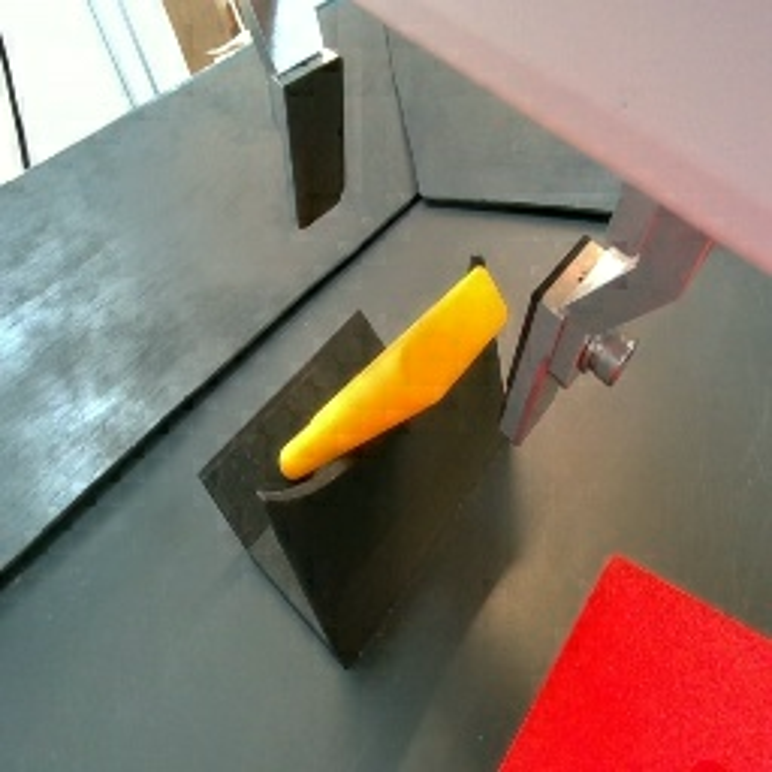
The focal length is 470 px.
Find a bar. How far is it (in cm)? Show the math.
Position in the image: (393, 393)
Opposite edges: (375, 360), (422, 411)
Apparent span = √((422 - 375)² + (411 - 360)²) = 69 px
Real span ≈ 1.9 cm
Depth = focal length × real span / apparent span = 470 × 1.9 / 69 = 12.9 cm
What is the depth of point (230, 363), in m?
0.381
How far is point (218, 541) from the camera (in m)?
0.263
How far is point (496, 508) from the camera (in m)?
0.216
